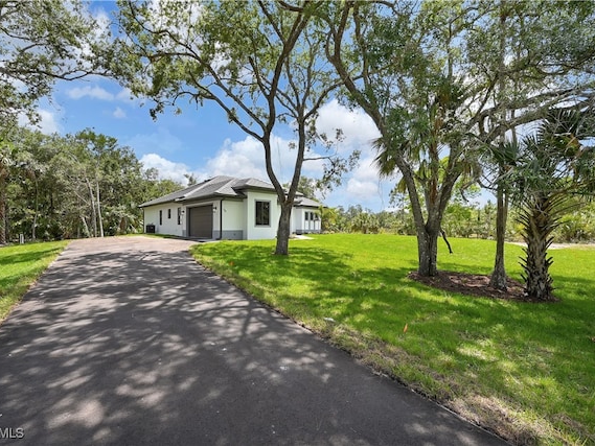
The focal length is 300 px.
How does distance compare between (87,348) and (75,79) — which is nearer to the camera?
(87,348)

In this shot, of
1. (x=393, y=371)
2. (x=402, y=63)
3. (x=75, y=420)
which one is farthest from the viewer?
(x=402, y=63)

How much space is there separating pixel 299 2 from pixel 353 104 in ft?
11.1

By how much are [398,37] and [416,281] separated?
5747 mm

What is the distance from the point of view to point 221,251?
12.1m

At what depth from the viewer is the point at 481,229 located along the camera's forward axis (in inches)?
1083

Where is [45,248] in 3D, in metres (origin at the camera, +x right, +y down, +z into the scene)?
(-12.40, 1.24, 14.27)

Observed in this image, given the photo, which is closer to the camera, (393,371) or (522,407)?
(522,407)

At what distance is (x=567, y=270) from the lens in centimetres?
1058

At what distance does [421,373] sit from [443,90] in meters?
6.48

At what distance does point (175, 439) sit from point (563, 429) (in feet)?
9.81

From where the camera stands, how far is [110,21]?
900cm

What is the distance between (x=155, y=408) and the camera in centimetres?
246

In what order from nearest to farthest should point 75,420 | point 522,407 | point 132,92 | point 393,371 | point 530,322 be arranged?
1. point 75,420
2. point 522,407
3. point 393,371
4. point 530,322
5. point 132,92

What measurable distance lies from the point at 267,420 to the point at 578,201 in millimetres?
7256

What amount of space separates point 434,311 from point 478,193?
1550 cm

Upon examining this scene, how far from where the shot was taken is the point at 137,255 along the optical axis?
36.8 ft

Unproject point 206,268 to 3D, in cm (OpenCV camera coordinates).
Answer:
(-267, 135, 867)

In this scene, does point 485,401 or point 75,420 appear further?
point 485,401

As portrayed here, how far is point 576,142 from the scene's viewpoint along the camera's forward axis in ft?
16.1

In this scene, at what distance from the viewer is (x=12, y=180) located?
2659 cm

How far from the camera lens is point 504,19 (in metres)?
6.77

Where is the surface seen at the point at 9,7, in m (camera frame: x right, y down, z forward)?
(-7.20, -5.38, 7.23)
